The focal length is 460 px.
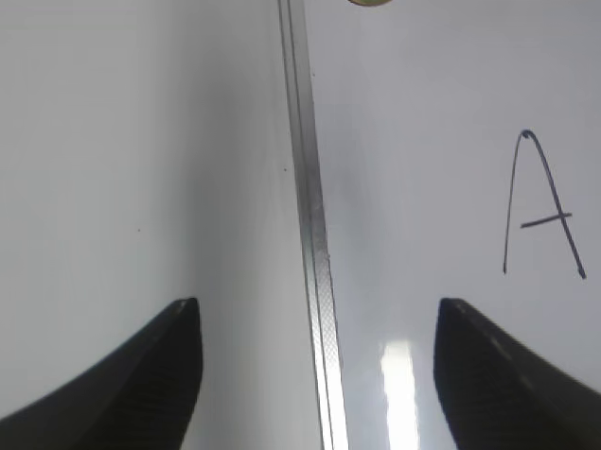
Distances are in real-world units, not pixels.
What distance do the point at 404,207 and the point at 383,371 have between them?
11.2 centimetres

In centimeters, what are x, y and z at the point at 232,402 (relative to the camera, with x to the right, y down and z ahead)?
(-4.6, 12.1, 32.3)

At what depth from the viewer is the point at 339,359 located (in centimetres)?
32.0

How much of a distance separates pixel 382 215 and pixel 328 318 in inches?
3.17

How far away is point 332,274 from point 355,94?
130mm

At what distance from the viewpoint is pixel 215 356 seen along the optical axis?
12.83 inches

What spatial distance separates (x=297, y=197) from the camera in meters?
0.329

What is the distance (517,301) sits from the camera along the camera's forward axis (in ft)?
1.040

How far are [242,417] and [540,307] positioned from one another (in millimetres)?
213

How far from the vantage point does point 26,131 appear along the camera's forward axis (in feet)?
1.125

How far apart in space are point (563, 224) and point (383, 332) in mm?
142

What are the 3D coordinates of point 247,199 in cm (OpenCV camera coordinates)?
(-3.8, -1.9, 33.2)

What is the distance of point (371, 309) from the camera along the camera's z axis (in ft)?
1.054

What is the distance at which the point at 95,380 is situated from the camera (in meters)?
0.080

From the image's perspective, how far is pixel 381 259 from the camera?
1.060 ft

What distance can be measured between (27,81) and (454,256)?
334 mm

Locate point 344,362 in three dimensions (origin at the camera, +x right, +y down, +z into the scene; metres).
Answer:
(0.030, 0.093, 0.320)

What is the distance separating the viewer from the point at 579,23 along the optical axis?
12.86 inches
